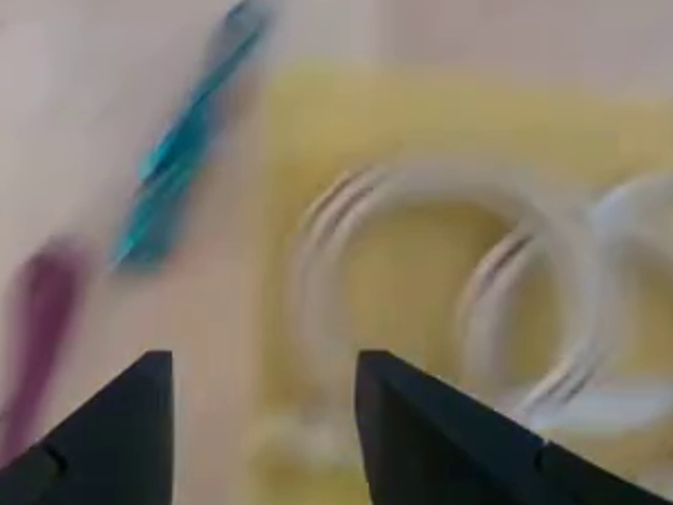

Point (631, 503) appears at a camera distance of 6.8 centimeters.
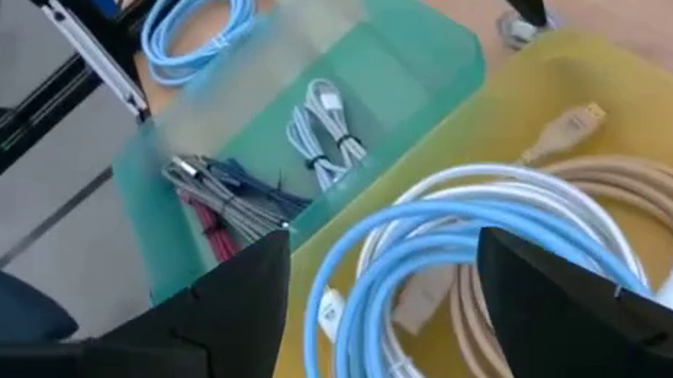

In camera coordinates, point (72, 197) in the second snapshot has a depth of 204.5 centimeters.
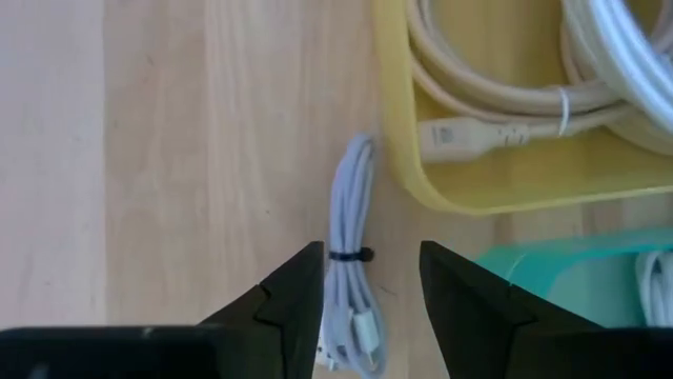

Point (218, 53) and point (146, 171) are 6.5 centimeters apart.
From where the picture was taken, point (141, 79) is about 15.7 centimeters away.
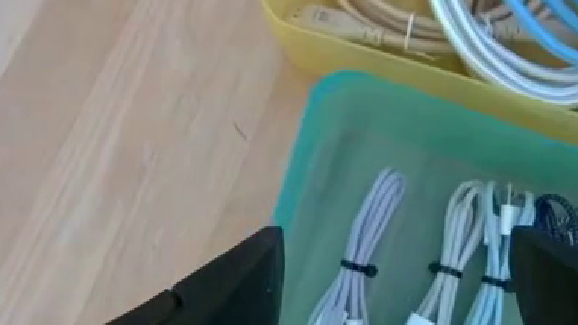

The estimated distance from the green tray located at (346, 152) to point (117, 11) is 15.5 centimeters.
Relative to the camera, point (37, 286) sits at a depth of 26.7 centimeters.
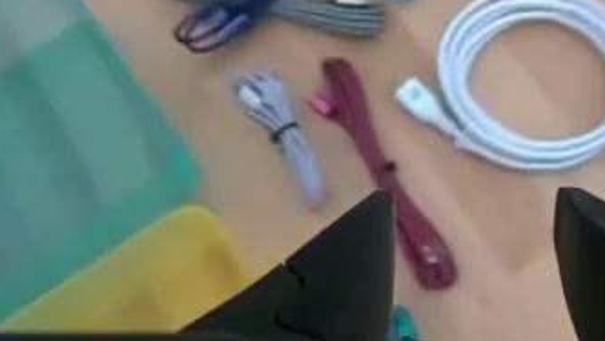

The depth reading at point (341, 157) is 39.5 centimeters.
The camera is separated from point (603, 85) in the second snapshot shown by 24.1 centimeters.
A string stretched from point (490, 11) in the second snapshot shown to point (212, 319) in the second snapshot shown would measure 35.0 centimeters.
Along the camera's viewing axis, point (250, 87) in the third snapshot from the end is 16.1 centimeters out.
